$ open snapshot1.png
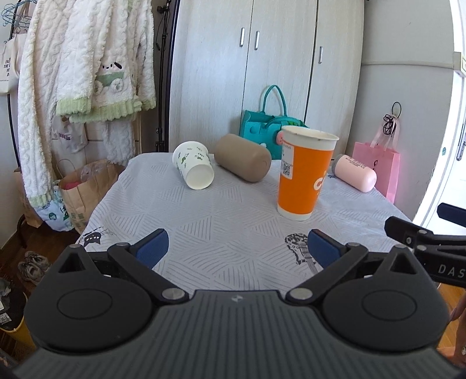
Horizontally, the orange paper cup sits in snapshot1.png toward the right.
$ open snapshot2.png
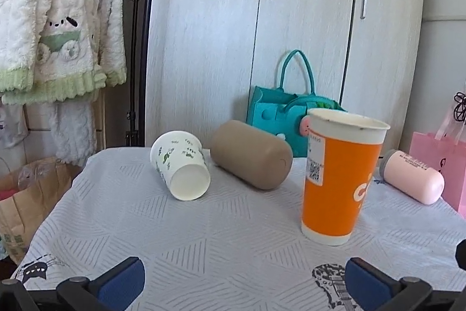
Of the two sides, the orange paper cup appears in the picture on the right.
